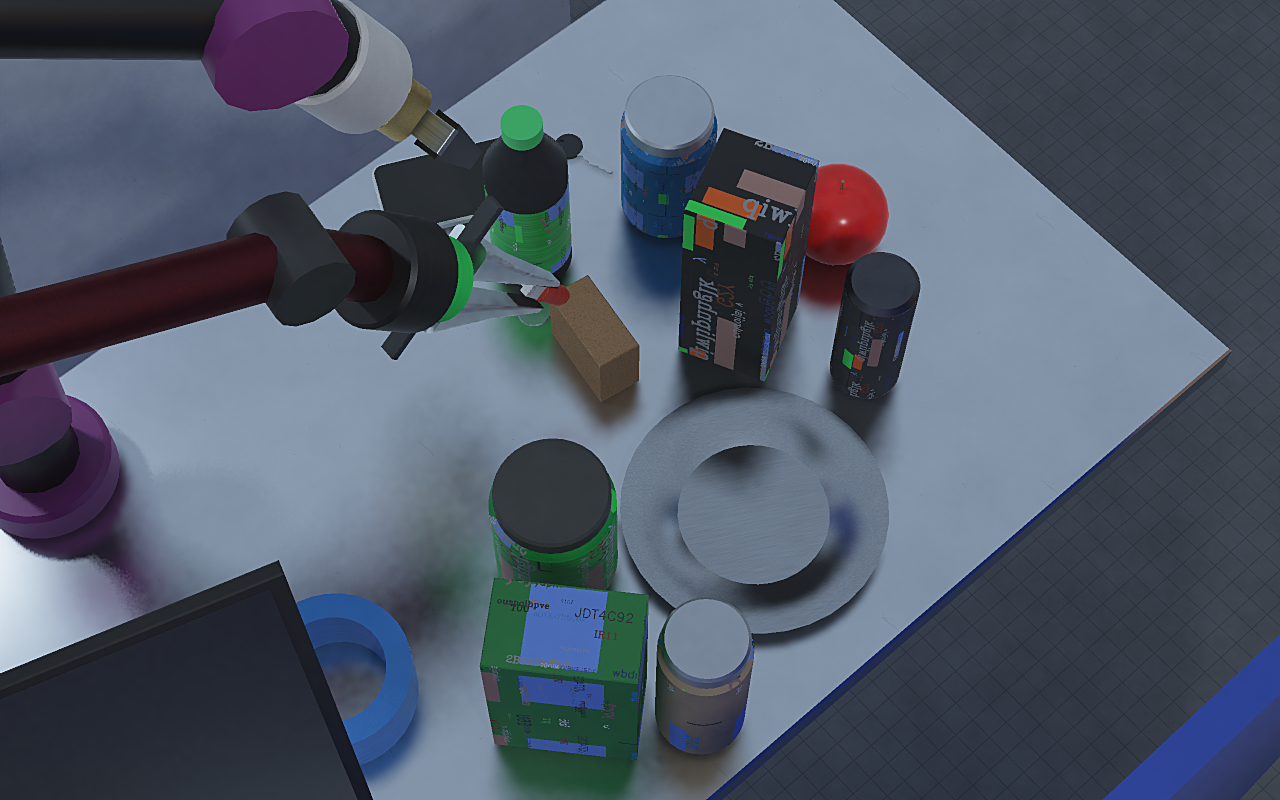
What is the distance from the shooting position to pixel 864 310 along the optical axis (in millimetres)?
1441

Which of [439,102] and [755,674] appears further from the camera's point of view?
[439,102]

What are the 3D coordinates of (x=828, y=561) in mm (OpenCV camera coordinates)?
(136, 117, 1486)

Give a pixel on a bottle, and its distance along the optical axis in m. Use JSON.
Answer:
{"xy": [529, 192], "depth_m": 1.483}

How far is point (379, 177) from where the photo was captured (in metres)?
1.635

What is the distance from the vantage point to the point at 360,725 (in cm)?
138.8

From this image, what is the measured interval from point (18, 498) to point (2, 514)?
0.016m

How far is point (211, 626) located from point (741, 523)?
59.3 cm

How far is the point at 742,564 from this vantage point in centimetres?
149.0

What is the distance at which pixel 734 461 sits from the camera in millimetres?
1527

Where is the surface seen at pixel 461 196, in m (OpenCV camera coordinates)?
(-0.141, -0.161, 1.627)

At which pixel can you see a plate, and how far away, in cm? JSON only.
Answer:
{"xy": [755, 507], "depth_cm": 151.0}

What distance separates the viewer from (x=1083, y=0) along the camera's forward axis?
284.5 cm

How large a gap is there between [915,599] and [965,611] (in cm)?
97.6

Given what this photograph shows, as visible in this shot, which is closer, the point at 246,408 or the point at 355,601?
the point at 355,601

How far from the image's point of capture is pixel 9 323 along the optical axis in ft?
3.573

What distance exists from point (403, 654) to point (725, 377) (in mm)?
334

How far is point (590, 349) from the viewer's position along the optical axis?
150.9 centimetres

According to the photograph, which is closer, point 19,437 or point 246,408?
point 19,437
